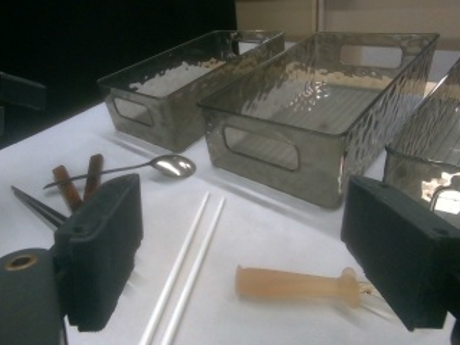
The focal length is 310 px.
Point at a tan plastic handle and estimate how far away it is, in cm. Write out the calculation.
Pixel: (262, 283)
Endpoints: (236, 286), (358, 287)
Apparent size = √((358 - 236)² + (287 - 286)²) = 122 px
Physical size ≈ 7.8 cm
Depth = focal length × physical size / apparent size = 310 × 7.8 / 122 = 19.8 cm
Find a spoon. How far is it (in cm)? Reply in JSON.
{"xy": [174, 166], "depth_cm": 36.3}
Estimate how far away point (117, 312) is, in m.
0.227
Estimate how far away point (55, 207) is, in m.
0.344
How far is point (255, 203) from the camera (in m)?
0.297
